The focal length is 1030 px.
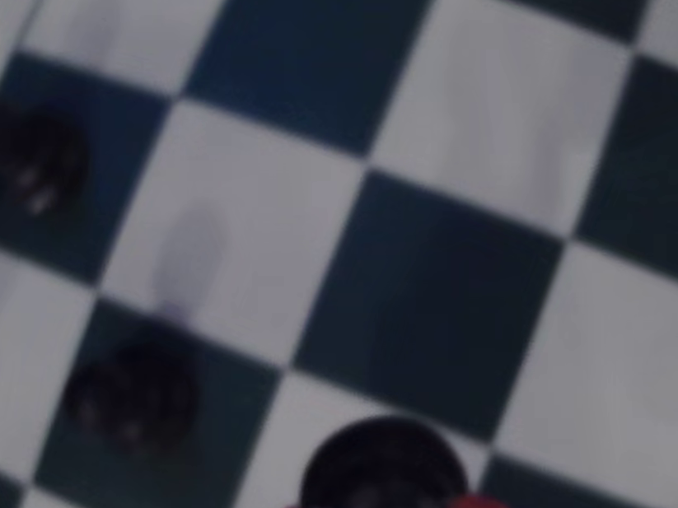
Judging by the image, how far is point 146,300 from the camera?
0.17 m

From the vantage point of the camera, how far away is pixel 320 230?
169 millimetres

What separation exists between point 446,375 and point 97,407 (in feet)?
0.18

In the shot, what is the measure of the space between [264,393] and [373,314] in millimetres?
22

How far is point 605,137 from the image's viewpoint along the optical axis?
16.7 centimetres

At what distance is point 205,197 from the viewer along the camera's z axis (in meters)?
0.17

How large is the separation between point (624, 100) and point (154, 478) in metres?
0.10

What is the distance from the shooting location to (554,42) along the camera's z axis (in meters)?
0.17

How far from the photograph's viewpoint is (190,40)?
0.581 ft

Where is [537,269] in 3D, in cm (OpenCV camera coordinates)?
(3.2, 0.2, 16.5)

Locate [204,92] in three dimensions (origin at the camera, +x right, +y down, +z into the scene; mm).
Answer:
(-23, -28, 175)

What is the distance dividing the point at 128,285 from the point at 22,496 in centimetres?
4.2

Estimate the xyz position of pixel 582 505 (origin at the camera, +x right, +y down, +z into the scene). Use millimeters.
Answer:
(40, 41, 159)

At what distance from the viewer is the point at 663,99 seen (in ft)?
0.55

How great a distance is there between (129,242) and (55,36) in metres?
0.04

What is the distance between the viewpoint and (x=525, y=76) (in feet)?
0.56

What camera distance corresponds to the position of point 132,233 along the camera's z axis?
6.81 inches

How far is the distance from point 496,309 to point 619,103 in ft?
0.14
